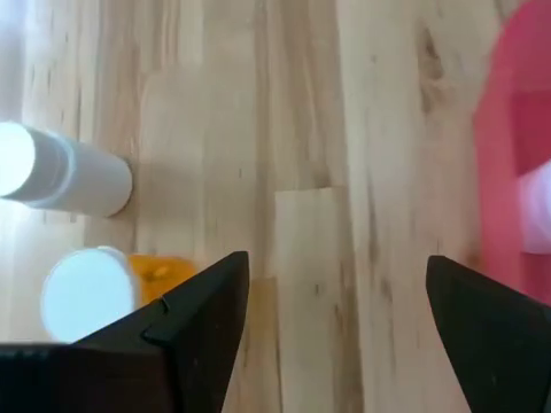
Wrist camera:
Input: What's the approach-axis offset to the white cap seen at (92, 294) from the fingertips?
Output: Around 0.039 m to go.
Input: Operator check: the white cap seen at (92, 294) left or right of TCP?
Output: The answer is left.
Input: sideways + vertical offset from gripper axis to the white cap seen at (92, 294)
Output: The gripper should go 0.103 m to the left and 0.032 m down.
